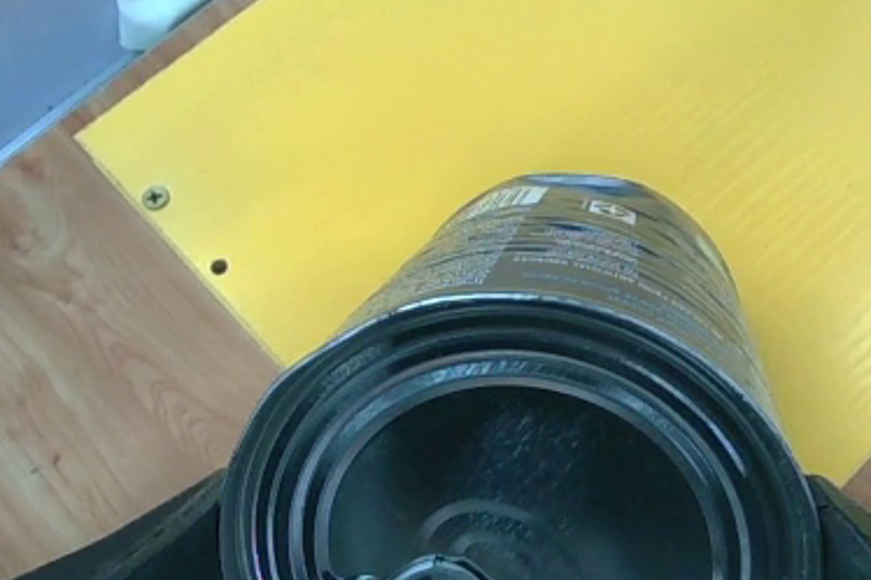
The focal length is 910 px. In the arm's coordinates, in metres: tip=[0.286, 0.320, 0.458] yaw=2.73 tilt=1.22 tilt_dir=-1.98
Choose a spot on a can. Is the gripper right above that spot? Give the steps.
Can: at (518, 513)
Spot straight below the gripper: (522, 497)
Gap right in the image ≈ 0.001 m
Gap up in the image ≈ -0.008 m
Image right, in the arm's axes = (cos(yaw), sin(yaw)) = (cos(2.73), sin(2.73)) = (-0.916, 0.400)
Image up, in the arm's axes = (-sin(yaw), cos(yaw)) = (-0.400, -0.916)
Move = gap right × image right + gap up × image up = 0.001 × (-0.916, 0.400) + (-0.008) × (-0.400, -0.916) = (0.002, 0.008) m
Target = tip + move = (0.286, 0.320) + (0.002, 0.008) = (0.288, 0.328) m
Distance to move = √(0.002² + 0.008²) = 0.008 m
Lined up (within 0.02 m)? 0.008 < 0.02, so yes
